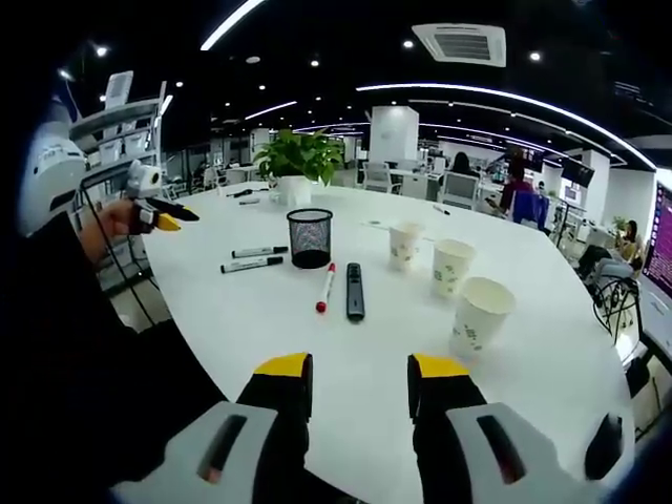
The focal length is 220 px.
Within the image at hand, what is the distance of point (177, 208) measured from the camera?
0.355m

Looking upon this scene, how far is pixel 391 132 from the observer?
4.596m

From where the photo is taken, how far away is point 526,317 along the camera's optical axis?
0.282 metres

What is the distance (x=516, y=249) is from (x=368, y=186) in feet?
10.247

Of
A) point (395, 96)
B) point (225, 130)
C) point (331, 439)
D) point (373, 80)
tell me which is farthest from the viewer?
point (225, 130)

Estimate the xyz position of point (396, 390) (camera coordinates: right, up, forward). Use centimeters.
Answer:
(4.6, -13.7, 19.5)

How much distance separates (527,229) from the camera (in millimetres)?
820

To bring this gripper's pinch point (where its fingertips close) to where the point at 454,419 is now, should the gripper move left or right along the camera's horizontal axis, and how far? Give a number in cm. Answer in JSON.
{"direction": "right", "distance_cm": 2.2}

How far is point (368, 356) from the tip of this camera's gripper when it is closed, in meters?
0.125

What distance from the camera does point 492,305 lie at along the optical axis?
21.2 cm

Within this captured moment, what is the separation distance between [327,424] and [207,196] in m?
1.594

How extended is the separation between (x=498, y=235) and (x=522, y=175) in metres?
2.115

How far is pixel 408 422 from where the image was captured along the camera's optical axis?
15.8cm

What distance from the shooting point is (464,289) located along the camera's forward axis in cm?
23.0

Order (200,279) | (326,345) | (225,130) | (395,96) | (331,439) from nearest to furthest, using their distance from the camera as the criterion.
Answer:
(331,439) < (326,345) < (200,279) < (395,96) < (225,130)

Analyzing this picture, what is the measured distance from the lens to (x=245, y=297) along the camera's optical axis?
324 millimetres

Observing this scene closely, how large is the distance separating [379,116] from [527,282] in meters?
5.441

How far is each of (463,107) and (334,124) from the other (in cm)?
361.2

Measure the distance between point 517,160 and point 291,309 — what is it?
3486 mm

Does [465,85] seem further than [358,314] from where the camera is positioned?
Yes

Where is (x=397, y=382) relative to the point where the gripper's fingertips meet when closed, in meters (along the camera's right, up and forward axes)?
(0.037, -0.078, 0.075)

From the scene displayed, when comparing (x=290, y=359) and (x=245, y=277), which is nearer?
(x=290, y=359)

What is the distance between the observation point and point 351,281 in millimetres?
359

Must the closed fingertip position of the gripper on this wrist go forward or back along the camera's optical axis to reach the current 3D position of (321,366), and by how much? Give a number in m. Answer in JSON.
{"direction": "forward", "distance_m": 0.093}

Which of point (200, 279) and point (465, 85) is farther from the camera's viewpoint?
point (465, 85)

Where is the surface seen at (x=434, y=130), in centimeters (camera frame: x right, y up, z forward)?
(242.0, 368.1, 539.4)

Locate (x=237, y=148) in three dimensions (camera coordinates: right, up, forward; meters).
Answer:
(-3.487, 3.321, 5.566)
